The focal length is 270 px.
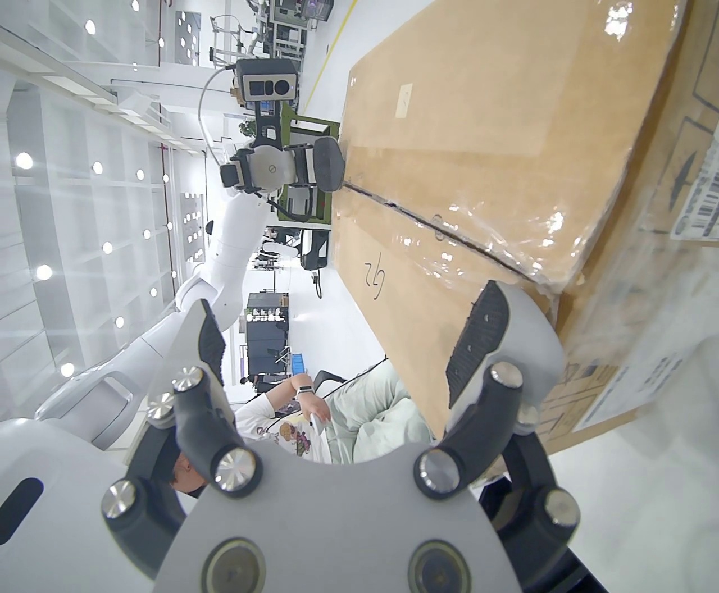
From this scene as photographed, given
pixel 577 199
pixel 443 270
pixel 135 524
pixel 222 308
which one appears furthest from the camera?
pixel 222 308

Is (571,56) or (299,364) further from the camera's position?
(299,364)

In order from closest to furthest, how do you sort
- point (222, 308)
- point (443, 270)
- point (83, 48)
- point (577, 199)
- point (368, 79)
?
point (577, 199) < point (443, 270) < point (368, 79) < point (222, 308) < point (83, 48)

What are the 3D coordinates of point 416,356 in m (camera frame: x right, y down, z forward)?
(0.044, 0.046, 0.176)

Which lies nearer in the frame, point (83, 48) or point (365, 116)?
point (365, 116)

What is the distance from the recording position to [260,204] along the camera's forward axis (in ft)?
1.475

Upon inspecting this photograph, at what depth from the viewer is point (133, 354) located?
46.2cm

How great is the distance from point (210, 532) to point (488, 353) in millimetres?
82

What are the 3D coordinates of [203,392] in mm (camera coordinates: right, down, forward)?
(-41, 30, 74)

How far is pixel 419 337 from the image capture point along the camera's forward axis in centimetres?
17.2

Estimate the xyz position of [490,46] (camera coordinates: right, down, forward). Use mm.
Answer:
(62, -103, 107)

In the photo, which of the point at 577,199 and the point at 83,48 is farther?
the point at 83,48

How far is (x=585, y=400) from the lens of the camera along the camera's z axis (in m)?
0.125

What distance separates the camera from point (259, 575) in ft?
0.144

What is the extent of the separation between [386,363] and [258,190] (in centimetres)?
70.0

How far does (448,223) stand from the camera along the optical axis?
0.135 metres

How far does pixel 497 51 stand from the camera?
103mm

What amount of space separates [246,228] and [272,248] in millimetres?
3274

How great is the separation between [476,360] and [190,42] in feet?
24.836

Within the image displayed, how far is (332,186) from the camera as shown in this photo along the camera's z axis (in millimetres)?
315

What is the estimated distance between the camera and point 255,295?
5633 millimetres

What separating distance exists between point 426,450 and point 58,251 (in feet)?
19.930

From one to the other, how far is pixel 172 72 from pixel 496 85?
21.899 feet
